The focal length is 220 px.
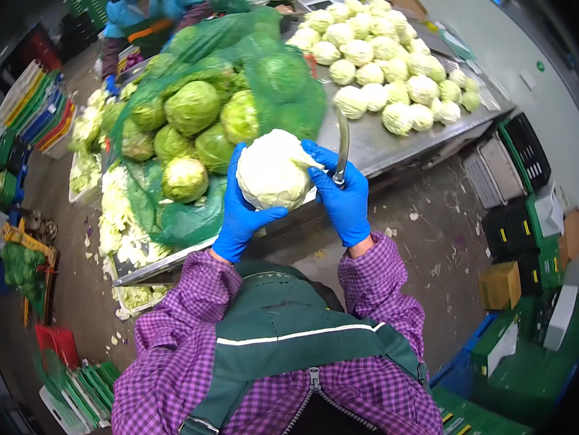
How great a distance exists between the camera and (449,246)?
1459 mm

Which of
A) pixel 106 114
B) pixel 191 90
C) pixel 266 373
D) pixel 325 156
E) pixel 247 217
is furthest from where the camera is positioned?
pixel 106 114

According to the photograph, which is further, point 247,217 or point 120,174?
point 120,174

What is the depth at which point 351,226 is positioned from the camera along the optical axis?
302mm

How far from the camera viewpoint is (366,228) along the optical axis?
0.31m

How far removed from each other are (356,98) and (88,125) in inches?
45.66

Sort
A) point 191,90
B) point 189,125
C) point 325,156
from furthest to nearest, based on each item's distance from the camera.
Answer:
point 189,125 → point 191,90 → point 325,156

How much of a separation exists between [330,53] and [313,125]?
0.47 m

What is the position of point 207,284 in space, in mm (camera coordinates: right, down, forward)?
(-137, 114, 347)

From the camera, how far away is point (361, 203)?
0.968 feet

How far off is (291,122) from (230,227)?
0.34 m

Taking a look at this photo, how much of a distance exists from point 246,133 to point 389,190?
1326 millimetres

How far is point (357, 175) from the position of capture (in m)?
0.28

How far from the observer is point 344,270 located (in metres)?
0.34

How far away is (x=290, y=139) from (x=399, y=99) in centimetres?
68.3

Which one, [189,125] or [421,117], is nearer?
[189,125]

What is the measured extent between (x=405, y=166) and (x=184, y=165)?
45.19 inches

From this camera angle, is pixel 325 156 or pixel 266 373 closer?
pixel 266 373

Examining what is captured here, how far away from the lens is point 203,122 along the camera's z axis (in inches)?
20.21

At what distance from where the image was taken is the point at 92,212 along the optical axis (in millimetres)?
1318

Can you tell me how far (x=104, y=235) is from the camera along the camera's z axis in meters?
0.56

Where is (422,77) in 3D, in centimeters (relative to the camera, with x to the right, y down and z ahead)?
(51.6, -51.9, 60.2)

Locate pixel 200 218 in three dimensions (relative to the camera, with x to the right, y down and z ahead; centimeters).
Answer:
(-25.4, 0.3, 59.9)
